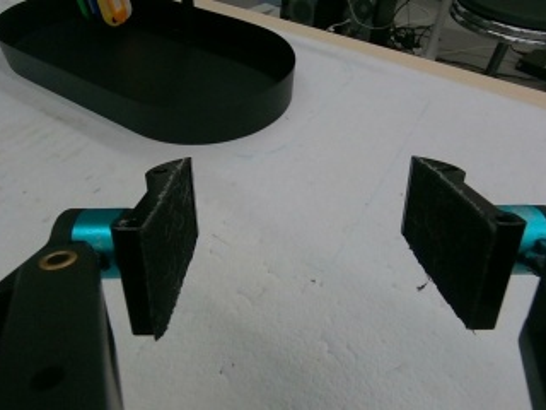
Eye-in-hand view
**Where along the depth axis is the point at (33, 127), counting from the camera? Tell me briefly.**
Approximately 27 centimeters.

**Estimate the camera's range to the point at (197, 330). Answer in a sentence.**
The point at (197, 330) sits about 17 centimeters away.

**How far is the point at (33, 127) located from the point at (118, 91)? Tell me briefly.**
Estimated: 7 centimeters.

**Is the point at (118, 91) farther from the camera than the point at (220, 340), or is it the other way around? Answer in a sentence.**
I think the point at (118, 91).

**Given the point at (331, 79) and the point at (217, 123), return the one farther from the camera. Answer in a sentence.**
The point at (331, 79) is the more distant one.

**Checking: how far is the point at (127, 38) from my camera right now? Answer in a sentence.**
The depth is 38 centimeters.

